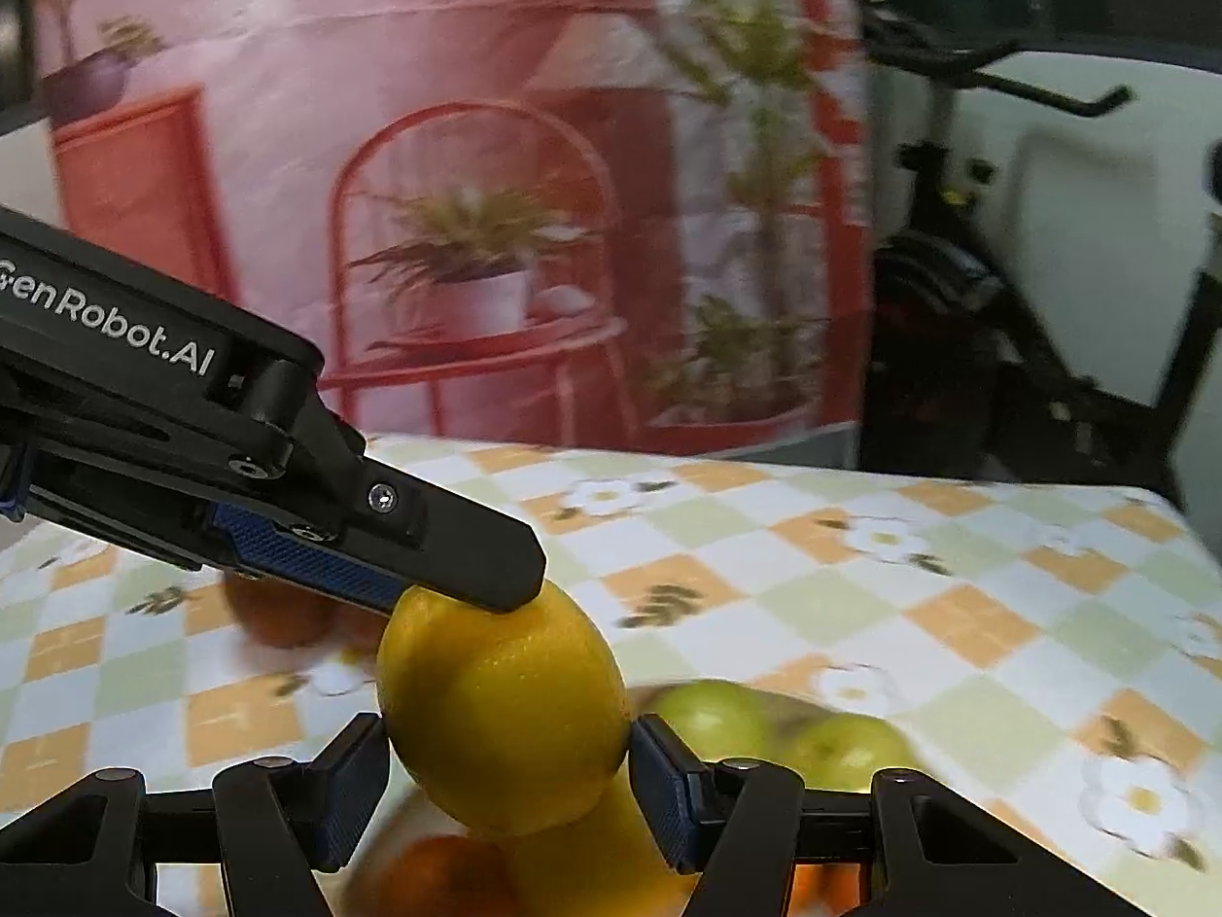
Query: If we keep only the pixel columns to the right of the lemon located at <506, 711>'s center, is the green fruit located at <842, 751>'s center kept? Return JSON.
Result: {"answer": "yes"}
Query: Numbering the items starting from the image's right edge, which gets number 1, the green fruit located at <842, 751> or the lemon? Return JSON.
Result: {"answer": "the green fruit"}
Query: Rebuilding this photo as paper cutout layers, should the green fruit located at <842, 751> be placed in front of the lemon? Return JSON.
Result: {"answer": "no"}
Query: Suppose one were moved onto the camera's line of sight to the other, both keeping their distances. Which of the green fruit located at <842, 751> or the lemon would be blocked? Return JSON.
Result: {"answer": "the green fruit"}
